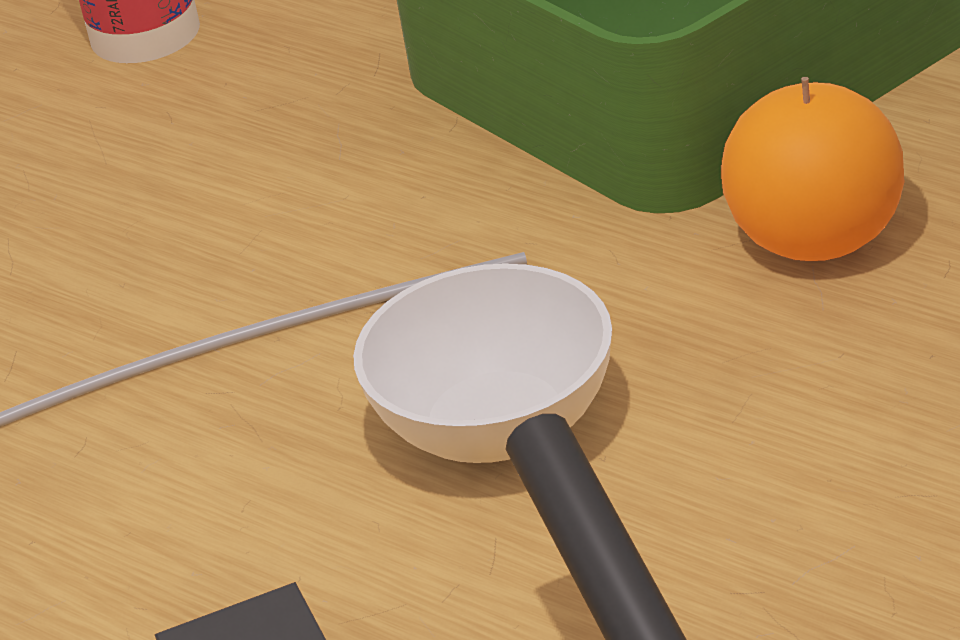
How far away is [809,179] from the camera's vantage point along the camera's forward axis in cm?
102.0

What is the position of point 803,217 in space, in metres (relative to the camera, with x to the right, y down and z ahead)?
(0.118, -0.037, 1.025)

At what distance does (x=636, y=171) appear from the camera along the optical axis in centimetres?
109.1

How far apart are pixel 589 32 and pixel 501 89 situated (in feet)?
0.268

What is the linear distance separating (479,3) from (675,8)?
0.418 ft

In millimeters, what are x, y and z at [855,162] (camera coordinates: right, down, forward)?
(136, -57, 1021)

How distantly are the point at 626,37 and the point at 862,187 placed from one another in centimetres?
10.8

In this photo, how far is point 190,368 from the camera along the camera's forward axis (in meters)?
1.063

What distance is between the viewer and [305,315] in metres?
1.072

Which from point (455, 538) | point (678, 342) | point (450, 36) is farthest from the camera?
point (450, 36)

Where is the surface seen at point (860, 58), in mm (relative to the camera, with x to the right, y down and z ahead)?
(152, -105, 1124)

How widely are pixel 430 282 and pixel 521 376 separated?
4.8cm

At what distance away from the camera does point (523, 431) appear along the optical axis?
889 millimetres

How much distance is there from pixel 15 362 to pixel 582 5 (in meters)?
0.307

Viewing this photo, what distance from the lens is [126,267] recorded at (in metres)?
1.122

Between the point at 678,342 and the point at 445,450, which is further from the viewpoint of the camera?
the point at 678,342

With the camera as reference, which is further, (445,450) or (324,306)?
(324,306)

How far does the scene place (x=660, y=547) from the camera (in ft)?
3.107

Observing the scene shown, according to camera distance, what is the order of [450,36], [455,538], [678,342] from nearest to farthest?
[455,538] < [678,342] < [450,36]

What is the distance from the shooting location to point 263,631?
35.64 inches

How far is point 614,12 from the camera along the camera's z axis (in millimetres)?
1218

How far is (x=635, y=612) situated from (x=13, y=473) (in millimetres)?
290
